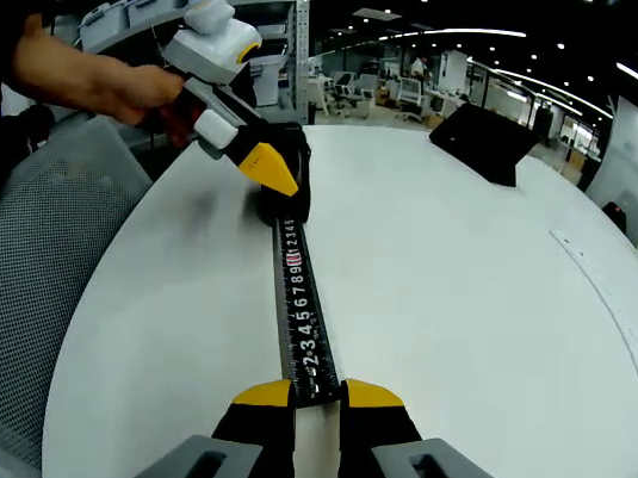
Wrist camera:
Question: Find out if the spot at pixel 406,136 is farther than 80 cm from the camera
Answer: Nope.

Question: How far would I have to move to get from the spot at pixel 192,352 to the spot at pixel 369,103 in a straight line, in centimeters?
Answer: I get 481.4 cm.

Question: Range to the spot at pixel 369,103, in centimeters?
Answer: Approximately 408.6 cm.

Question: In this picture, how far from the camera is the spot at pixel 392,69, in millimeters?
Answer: The camera is 4187 mm from the spot at pixel 392,69.

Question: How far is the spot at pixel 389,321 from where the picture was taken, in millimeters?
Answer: Its depth is about 155 mm.

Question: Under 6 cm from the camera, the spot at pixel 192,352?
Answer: Nope.

